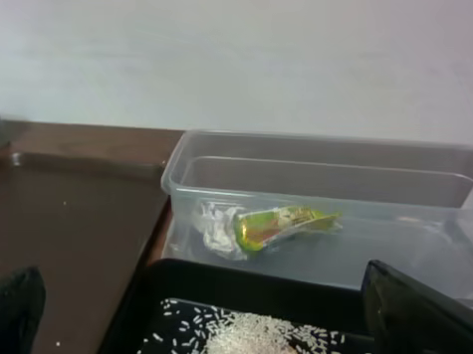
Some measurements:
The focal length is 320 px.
Is 10 centimeters more than the distance from the fingertips to the black tray @ 304,303?
1. Yes
2. No
2
